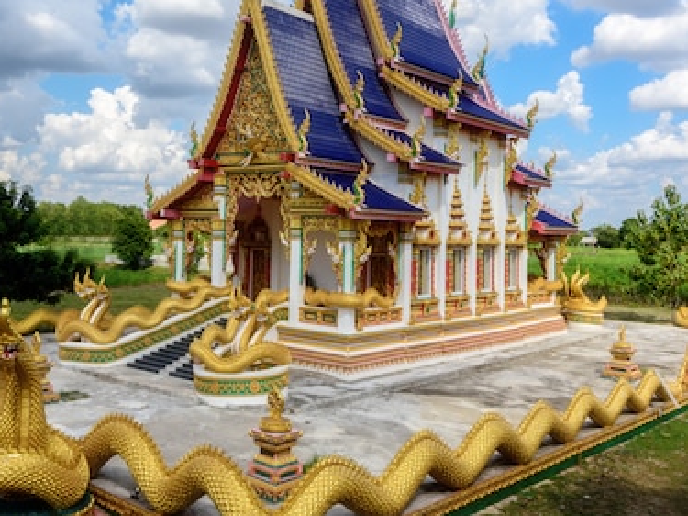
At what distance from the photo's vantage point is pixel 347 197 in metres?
14.5

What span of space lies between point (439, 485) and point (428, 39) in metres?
13.6

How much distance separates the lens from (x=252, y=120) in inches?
629

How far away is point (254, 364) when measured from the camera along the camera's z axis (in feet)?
41.6

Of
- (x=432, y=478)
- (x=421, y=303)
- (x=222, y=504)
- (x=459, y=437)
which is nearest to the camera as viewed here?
(x=222, y=504)

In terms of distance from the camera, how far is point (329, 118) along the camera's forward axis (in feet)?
54.3

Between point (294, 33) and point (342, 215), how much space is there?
4549 mm

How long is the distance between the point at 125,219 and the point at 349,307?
3973 cm

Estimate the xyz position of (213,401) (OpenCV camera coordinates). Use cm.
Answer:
(-211, 230, 1221)

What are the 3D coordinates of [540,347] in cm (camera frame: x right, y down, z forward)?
(484, 221, 1977)

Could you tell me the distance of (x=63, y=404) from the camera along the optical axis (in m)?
11.5

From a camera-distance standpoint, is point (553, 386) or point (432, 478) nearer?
point (432, 478)

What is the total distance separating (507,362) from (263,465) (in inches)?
432

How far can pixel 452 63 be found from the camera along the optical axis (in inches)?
786

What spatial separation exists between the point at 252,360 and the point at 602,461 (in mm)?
5365

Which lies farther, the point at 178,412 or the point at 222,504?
the point at 178,412

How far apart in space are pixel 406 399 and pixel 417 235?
484cm

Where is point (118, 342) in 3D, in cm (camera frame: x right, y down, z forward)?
(-445, 167, 1470)

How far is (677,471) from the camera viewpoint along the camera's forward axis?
1080 centimetres

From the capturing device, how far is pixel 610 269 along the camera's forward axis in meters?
44.6

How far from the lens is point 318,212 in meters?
15.1

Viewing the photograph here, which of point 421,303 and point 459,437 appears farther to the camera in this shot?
point 421,303

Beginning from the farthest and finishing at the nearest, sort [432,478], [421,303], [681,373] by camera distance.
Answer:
[421,303] → [681,373] → [432,478]
